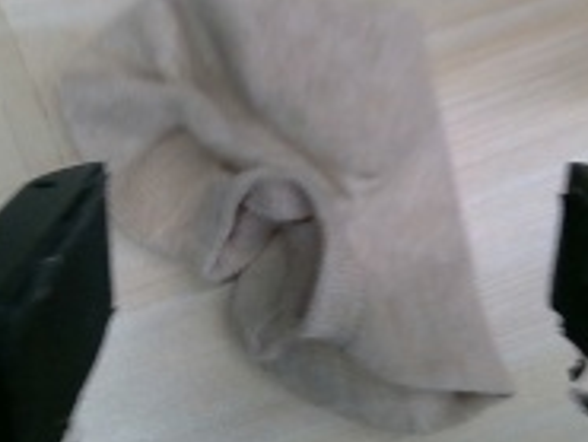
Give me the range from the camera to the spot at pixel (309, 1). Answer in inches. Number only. 6.7
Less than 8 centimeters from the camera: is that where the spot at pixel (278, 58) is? No
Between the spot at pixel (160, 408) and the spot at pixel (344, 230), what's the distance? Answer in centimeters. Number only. 6.8
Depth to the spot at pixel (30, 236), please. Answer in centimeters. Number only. 8.0
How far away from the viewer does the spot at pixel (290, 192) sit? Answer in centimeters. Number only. 16.0
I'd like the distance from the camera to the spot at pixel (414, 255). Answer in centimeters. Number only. 18.8
